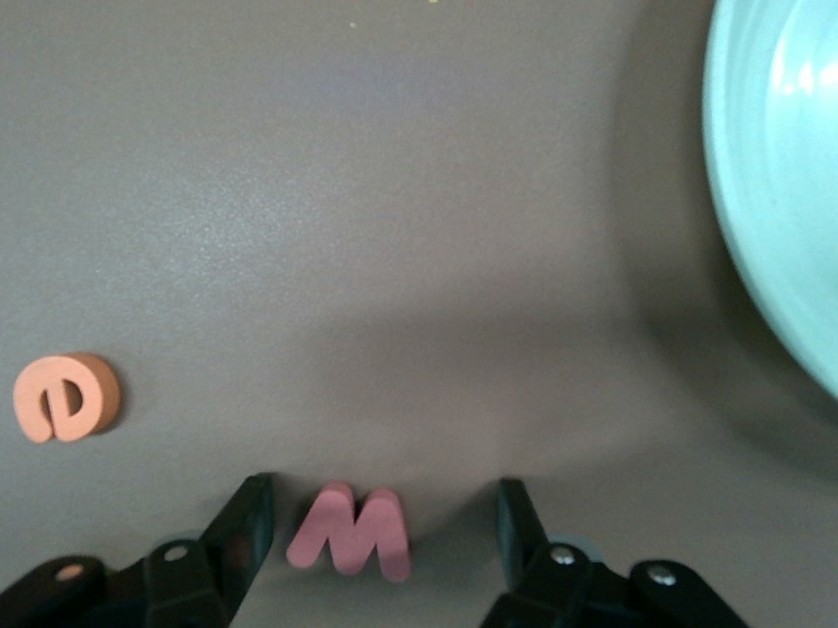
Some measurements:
vertical TCP jog to the blue plate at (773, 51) in wrist frame - 13.1 centimeters up
the blue plate left/right from fingers - 10.1 centimeters to the right
